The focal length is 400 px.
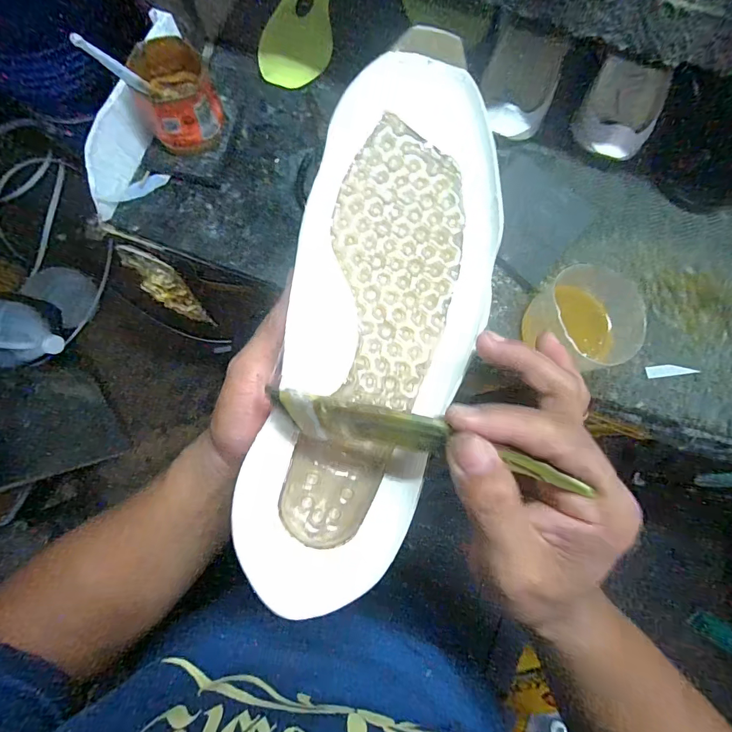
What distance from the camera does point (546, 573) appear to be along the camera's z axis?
16.9 centimetres

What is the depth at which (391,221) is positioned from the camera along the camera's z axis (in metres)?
0.235

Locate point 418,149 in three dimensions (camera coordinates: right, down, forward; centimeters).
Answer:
(3.1, -12.8, 23.6)

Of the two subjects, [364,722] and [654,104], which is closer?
[364,722]

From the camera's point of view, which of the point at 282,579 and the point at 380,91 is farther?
the point at 380,91

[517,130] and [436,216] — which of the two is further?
[517,130]

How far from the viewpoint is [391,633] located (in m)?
0.311

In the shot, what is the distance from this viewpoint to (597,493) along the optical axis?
0.516ft

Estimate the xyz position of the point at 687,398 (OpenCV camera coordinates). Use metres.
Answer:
(0.346, 0.034, 0.428)

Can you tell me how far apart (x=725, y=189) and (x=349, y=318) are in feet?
1.752

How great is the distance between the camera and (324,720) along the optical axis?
0.233 metres

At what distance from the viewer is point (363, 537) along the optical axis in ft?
0.701

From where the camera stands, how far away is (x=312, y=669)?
11.64 inches

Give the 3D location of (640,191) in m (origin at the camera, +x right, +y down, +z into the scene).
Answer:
(0.326, -0.207, 0.474)

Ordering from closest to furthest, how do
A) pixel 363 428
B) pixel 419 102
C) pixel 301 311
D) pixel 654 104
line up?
pixel 363 428, pixel 301 311, pixel 419 102, pixel 654 104

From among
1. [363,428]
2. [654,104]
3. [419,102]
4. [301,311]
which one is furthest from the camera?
[654,104]

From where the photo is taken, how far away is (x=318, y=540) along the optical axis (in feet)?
0.716

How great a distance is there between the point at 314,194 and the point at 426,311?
90 mm

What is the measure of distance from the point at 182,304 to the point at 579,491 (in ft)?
1.895

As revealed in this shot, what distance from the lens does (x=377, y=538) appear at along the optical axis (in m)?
0.211

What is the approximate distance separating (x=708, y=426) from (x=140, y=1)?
76.5 centimetres

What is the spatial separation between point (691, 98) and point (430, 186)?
0.434 meters

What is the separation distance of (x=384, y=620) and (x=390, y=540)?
0.153 metres
